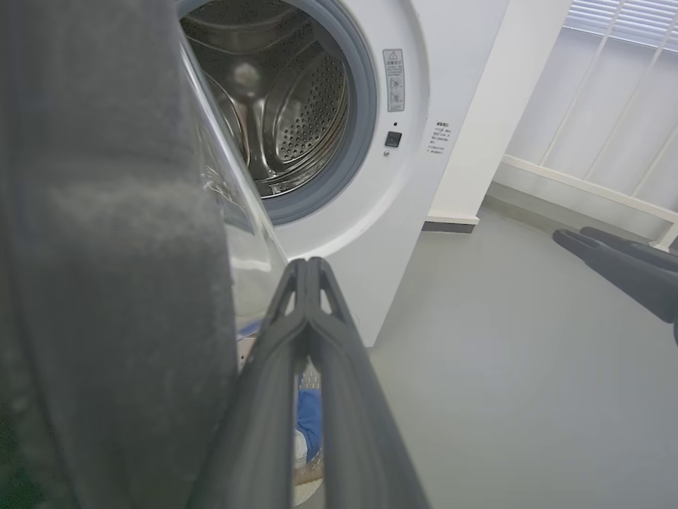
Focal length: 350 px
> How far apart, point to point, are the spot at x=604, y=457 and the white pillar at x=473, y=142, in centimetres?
98.2 centimetres
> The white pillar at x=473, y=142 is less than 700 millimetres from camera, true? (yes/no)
no
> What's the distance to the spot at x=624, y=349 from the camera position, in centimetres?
103.2 centimetres
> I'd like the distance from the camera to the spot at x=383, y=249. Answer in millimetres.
626 millimetres
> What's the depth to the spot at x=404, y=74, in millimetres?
475 millimetres
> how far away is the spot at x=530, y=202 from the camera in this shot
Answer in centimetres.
187.7 centimetres
